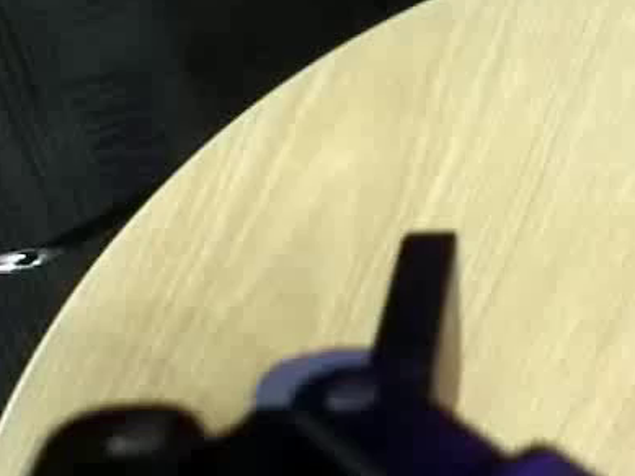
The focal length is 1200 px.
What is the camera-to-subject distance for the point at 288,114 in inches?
22.68

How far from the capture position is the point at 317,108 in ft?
1.880

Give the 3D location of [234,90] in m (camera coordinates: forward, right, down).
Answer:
(1.367, -0.090, -0.166)

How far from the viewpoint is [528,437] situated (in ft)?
1.949

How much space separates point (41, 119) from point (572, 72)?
964mm

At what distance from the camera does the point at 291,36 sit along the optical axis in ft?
4.390

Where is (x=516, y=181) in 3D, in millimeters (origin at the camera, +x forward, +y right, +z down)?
(562, 94, -26)

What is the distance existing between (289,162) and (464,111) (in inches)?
3.42

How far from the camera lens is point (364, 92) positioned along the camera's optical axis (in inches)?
22.29

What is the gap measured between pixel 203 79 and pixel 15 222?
27.5 centimetres

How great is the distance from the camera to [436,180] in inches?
22.44

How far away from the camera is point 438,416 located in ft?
0.375

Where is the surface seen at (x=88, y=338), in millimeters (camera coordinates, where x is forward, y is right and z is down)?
(625, -108, 48)

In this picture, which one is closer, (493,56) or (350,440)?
(350,440)

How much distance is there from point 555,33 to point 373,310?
0.531ft

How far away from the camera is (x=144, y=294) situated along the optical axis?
61.4cm

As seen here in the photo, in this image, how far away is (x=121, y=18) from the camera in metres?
1.366

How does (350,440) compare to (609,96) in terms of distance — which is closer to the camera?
(350,440)
